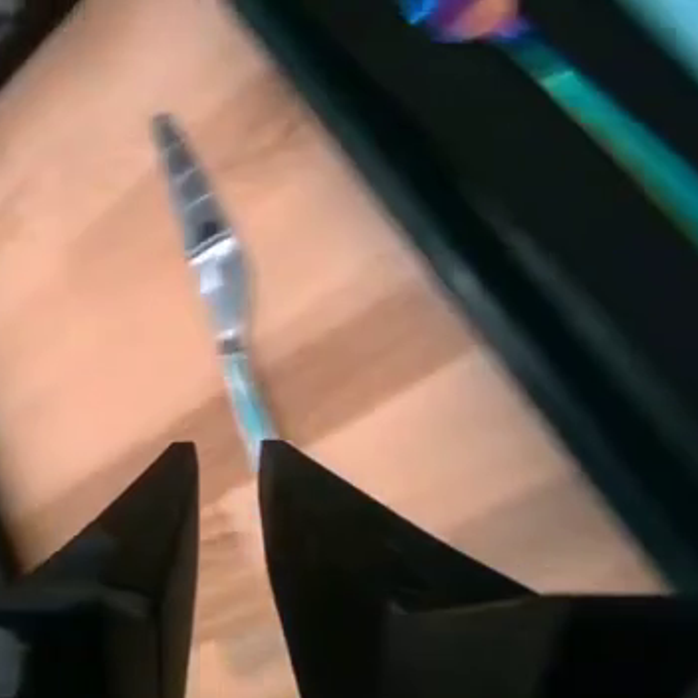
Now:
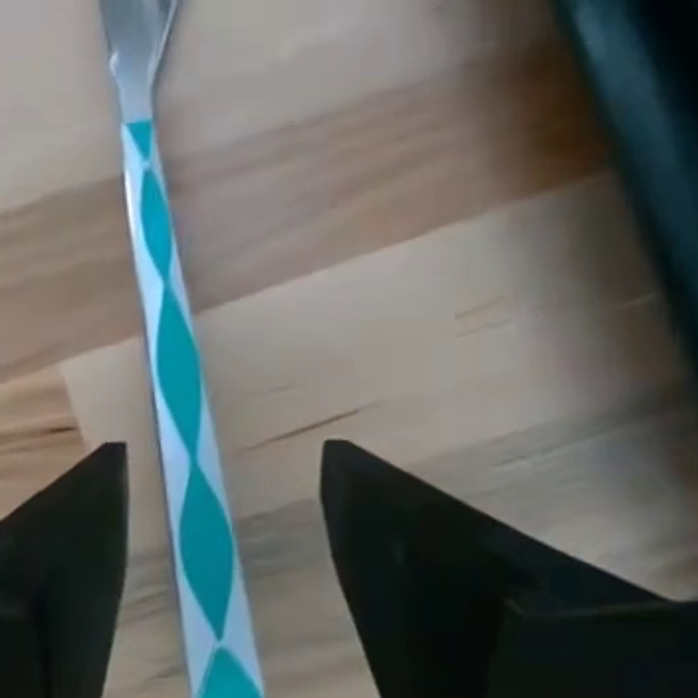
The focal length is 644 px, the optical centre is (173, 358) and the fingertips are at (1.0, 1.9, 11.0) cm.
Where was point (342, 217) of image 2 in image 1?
[359, 385]
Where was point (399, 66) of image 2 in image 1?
[374, 291]
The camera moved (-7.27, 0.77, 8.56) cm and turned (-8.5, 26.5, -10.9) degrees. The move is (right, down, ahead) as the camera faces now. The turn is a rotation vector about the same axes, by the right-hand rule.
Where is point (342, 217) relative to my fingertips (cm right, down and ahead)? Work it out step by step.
Match in image 1: (359, 385)
Lens distortion: small
Without the rotation = (359, 385) rotated by (8.5, -26.5, 10.9) degrees = (57, 294)
Shift in x = 57 - 342 = -285 px
Pixels from centre = 57 - 173 = -116 px
Depth = (focal length * move right - pixels from centre * move ahead) / shift = (644 * (-7.27) - (-116) * 8.56) / (-285) = (-4681.88 - (-992.96)) / (-285) = -3688.92 / (-285) = 12.9 cm
Right of the camera = (x - centre x) * depth / focal length = (342 - 173) * 12.9 / 644 = 3.4 cm
Down from the camera = (y - centre y) * depth / focal length = (217 - 358) * 12.9 / 644 = -2.8 cm
From the fingertips = (right, down, depth) - fingertips = (3.4, -2.8, 12.9) - (1.0, 1.9, 11.0) = (2.4, -4.7, 1.9) cm
Would closing now pinch that exact spot? no
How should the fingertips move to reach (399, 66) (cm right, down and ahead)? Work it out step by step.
Match in image 1: (374, 291)
Lens distortion: small
Without the rotation = (374, 291) rotated by (8.5, -26.5, 10.9) degrees = (90, 206)
Shift in x = 90 - 399 = -309 px
Pixels from centre = 90 - 173 = -83 px
Depth = (focal length * move right - pixels from centre * move ahead) / shift = (644 * (-7.27) - (-83) * 8.56) / (-309) = (-4681.88 - (-710.48)) / (-309) = -3971.4 / (-309) = 12.9 cm
Right of the camera = (x - centre x) * depth / focal length = (399 - 173) * 12.9 / 644 = 4.5 cm
Down from the camera = (y - centre y) * depth / focal length = (66 - 358) * 12.9 / 644 = -5.8 cm
From the fingertips = (right, down, depth) - fingertips = (4.5, -5.8, 12.9) - (1.0, 1.9, 11.0) = (3.5, -7.7, 1.9) cm
Would closing now pinch that exact spot? no
